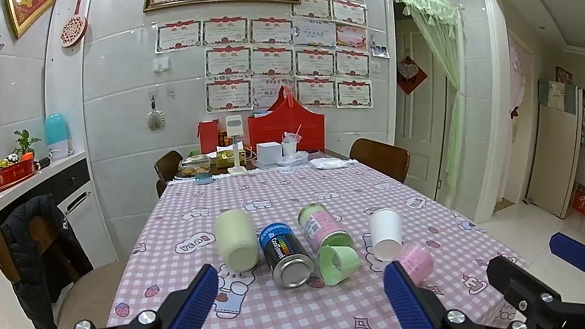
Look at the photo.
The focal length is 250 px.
Would the NumPy slice img[:, :img.shape[1] // 2] include the pink cup?
no

After a quarter turn to the right, which edge would the pink cup be closer to, the bottom or top?
bottom

